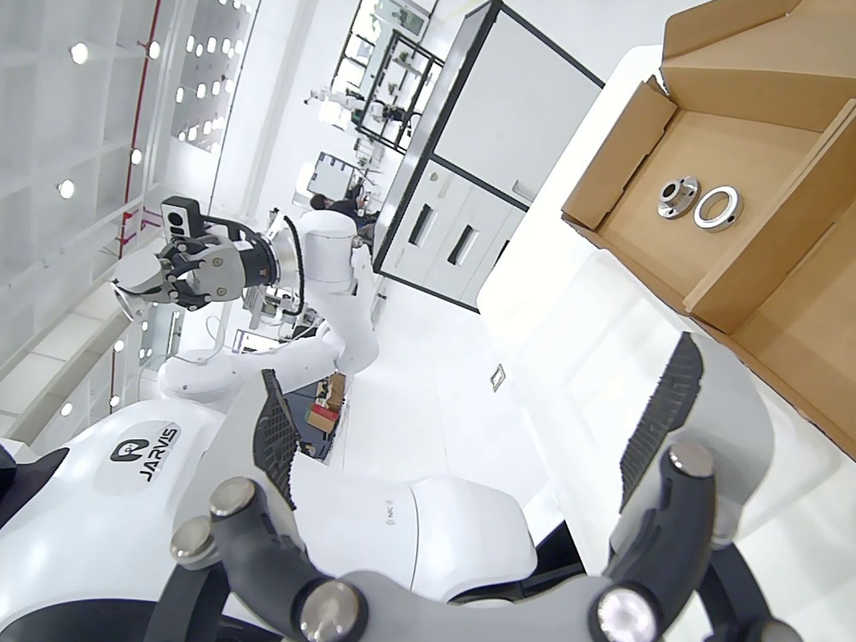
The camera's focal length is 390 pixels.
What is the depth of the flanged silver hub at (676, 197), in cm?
46.3
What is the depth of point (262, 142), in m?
5.573
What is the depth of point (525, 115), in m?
0.982
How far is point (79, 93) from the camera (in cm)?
376.6
